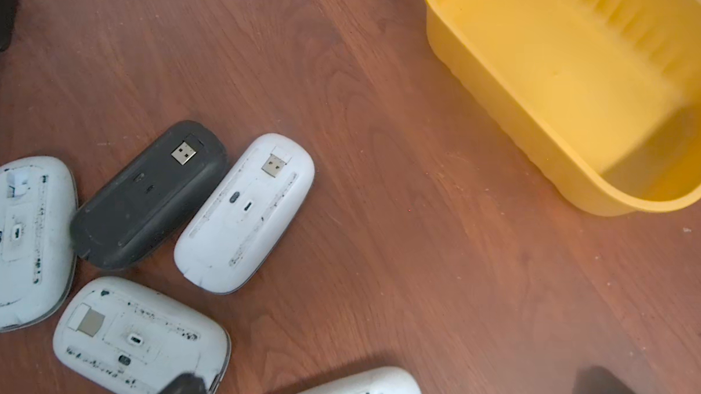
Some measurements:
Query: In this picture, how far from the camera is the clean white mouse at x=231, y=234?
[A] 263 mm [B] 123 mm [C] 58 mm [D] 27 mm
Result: [A] 263 mm
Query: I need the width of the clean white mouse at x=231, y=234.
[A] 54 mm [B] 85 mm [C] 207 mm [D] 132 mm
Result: [A] 54 mm
